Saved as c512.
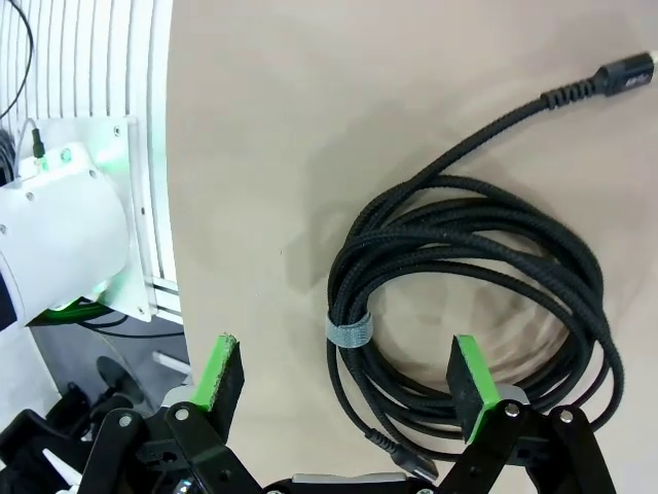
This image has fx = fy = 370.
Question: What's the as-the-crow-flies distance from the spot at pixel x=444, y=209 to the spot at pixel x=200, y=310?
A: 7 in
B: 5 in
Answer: B

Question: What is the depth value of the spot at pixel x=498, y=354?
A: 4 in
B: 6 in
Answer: B

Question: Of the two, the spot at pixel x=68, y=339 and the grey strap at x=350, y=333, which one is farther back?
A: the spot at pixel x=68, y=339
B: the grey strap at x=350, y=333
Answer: A

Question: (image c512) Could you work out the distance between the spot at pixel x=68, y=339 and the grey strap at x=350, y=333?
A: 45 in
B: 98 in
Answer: B

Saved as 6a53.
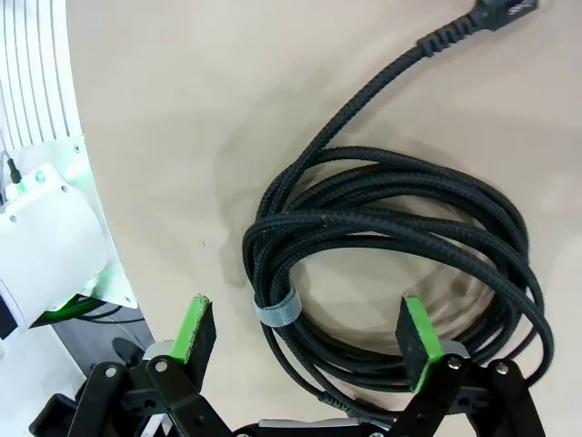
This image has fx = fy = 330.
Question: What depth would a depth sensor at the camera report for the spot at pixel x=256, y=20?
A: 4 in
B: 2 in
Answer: A

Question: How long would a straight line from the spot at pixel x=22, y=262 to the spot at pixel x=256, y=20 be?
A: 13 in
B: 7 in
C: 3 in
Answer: A

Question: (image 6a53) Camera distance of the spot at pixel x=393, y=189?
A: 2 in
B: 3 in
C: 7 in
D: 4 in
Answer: D

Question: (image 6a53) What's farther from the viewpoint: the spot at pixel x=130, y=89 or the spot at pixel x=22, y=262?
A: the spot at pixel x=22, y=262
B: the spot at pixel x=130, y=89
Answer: A

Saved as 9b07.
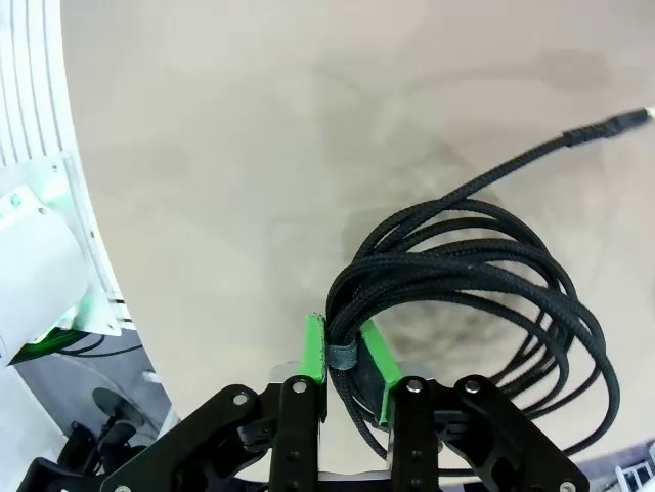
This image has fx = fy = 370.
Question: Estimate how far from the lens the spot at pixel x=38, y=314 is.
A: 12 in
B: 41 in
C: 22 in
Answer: A

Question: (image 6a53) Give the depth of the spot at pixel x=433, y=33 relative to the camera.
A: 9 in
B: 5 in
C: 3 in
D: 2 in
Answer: C

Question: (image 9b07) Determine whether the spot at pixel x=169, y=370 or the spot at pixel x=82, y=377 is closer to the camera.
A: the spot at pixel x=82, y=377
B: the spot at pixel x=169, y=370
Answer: B

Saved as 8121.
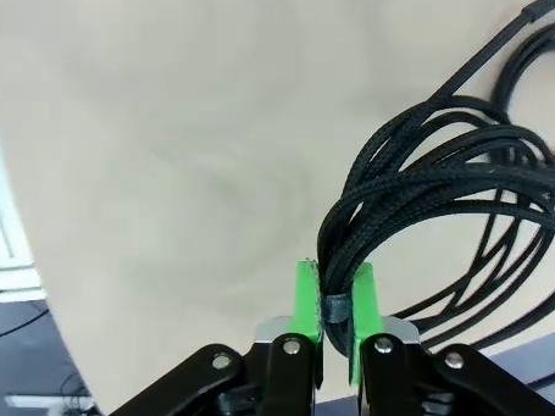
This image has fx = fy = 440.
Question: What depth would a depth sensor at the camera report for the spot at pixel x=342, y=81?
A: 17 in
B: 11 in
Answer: B

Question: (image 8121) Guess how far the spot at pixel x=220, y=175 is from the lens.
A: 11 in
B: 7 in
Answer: A

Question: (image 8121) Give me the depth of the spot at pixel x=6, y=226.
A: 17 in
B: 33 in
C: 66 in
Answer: A

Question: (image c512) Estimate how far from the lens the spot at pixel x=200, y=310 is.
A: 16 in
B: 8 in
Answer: B

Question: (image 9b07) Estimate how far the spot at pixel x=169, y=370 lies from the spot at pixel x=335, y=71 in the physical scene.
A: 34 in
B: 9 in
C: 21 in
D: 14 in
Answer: B

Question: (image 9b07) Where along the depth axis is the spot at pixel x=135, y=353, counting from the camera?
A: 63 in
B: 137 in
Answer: A

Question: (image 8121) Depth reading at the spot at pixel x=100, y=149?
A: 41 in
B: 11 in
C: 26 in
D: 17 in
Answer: B

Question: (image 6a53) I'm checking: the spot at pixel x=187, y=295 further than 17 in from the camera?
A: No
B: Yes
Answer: A

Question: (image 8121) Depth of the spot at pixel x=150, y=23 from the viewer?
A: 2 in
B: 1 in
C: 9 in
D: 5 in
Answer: C

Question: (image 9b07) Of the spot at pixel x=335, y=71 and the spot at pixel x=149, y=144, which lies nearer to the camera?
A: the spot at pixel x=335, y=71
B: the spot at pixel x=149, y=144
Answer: A

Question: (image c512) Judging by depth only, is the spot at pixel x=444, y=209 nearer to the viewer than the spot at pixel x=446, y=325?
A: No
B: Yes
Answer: B

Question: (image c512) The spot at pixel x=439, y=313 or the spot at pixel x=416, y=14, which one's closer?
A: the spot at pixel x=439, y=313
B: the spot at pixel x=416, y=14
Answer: B

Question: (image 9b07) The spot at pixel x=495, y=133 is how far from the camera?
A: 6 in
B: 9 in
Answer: A

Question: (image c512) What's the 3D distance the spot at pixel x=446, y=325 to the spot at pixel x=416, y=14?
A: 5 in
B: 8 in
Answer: A

